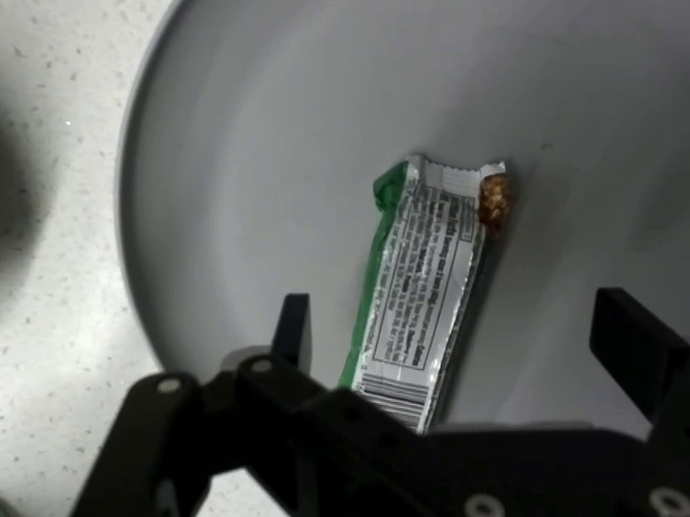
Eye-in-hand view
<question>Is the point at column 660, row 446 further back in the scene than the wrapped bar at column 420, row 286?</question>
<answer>no</answer>
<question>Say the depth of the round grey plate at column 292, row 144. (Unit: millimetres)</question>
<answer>200 mm</answer>
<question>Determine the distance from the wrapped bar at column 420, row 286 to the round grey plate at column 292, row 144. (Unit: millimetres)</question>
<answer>73 mm</answer>
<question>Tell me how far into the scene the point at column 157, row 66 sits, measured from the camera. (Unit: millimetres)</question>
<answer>183 mm</answer>
